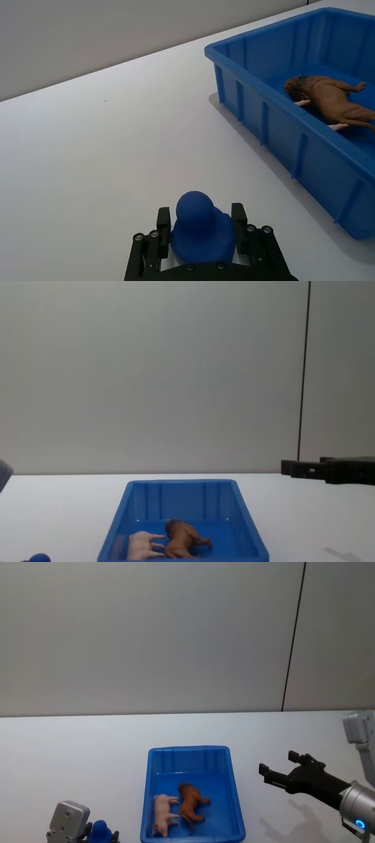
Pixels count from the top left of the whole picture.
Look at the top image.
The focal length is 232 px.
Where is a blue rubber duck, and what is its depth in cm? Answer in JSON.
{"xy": [199, 234], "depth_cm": 14.8}
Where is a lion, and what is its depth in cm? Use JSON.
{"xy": [333, 102], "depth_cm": 21.2}
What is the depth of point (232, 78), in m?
0.23
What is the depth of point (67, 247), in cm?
18.0
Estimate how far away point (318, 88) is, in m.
0.23
